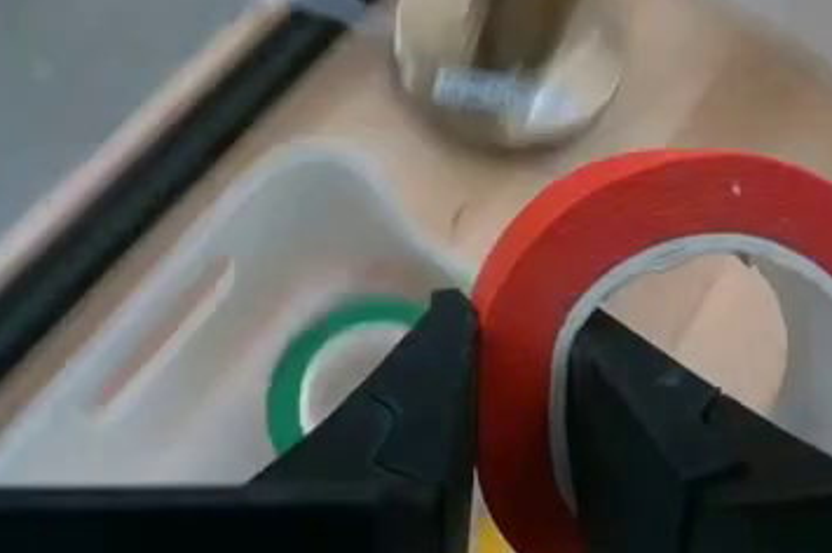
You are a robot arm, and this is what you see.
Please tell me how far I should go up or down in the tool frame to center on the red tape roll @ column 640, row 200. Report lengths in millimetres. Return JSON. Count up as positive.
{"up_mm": 23}

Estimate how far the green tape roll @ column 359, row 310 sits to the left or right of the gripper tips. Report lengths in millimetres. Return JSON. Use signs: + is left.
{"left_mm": 37}

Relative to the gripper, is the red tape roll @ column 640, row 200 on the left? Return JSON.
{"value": false}

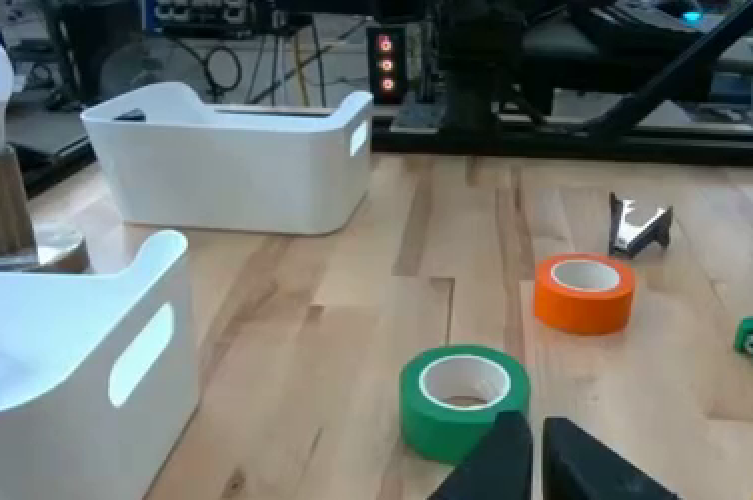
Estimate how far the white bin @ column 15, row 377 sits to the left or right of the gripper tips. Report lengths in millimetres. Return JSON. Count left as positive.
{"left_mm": 241}

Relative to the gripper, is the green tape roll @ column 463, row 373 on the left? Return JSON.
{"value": true}

